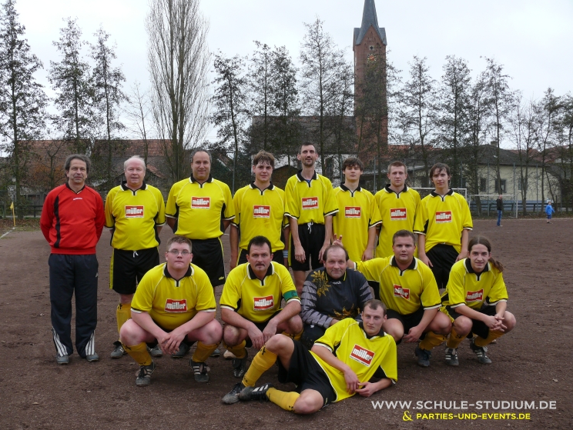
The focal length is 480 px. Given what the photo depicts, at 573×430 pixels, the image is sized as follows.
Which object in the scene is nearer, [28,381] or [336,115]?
[28,381]

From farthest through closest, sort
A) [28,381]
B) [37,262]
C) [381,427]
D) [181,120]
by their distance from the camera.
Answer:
[181,120], [37,262], [28,381], [381,427]

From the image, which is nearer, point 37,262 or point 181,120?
point 37,262

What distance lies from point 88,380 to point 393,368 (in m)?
2.63

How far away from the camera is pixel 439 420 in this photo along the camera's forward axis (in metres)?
3.39

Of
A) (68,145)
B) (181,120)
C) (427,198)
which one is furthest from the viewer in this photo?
(68,145)

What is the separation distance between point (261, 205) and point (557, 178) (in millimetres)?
37738

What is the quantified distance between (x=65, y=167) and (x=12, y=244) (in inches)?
592

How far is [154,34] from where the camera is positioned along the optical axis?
2526 centimetres

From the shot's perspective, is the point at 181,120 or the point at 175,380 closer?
the point at 175,380

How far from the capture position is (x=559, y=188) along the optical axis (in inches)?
1448

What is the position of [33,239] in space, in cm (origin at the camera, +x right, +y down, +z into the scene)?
(-1022, 100, 1937)

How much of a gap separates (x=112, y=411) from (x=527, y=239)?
17.3 m

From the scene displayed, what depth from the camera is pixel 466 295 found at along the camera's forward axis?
475cm

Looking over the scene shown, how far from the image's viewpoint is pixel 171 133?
25.8 metres

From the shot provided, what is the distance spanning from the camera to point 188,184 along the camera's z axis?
205 inches

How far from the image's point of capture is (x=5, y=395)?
3.83 m

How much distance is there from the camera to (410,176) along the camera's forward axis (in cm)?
3193

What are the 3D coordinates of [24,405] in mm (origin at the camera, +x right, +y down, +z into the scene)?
(-1978, 1441, 3616)

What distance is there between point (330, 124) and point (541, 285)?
22722 mm

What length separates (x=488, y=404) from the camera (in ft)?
12.0

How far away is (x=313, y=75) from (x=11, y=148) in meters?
18.9

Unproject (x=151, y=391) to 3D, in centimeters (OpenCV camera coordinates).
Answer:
(-112, 146, 397)
